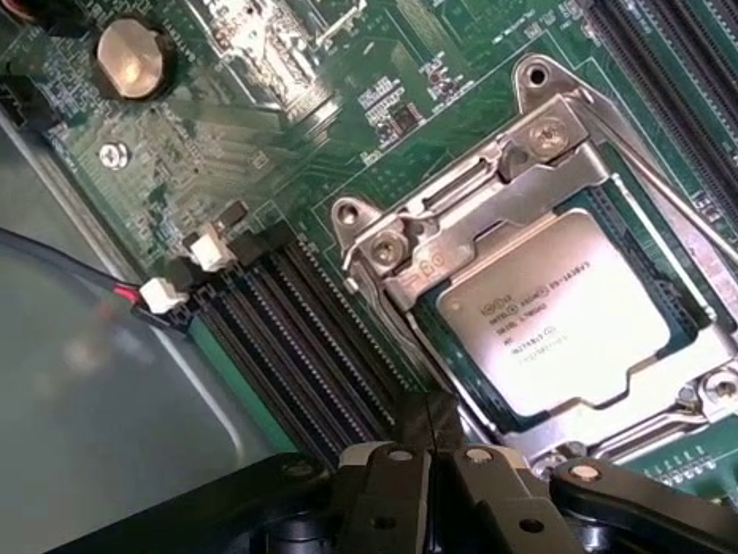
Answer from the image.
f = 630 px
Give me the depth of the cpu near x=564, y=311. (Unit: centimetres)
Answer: Estimated at 14.5 cm.
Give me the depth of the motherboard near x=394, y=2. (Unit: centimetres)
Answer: Estimated at 14.3 cm.
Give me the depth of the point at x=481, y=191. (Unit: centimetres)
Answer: Estimated at 14.4 cm.
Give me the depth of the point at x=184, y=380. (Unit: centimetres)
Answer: Estimated at 18.0 cm.
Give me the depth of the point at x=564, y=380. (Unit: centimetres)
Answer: Estimated at 15.0 cm.
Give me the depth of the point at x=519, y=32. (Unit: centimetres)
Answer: Estimated at 13.8 cm.
